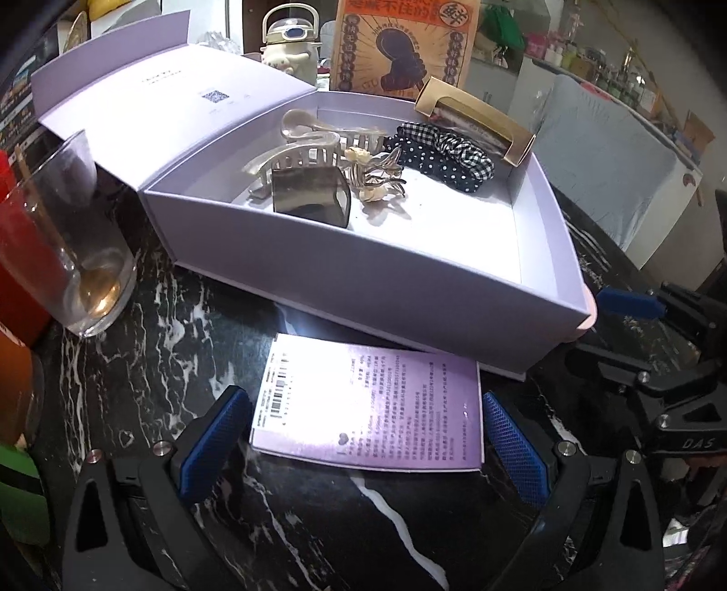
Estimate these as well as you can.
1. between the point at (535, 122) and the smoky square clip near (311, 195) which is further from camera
point at (535, 122)
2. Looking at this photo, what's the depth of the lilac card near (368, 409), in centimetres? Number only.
10.0
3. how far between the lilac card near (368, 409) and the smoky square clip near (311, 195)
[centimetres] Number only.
11.9
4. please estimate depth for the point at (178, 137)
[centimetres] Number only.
12.8
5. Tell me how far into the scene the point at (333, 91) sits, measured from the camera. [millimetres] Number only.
226
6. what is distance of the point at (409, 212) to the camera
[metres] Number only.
0.191
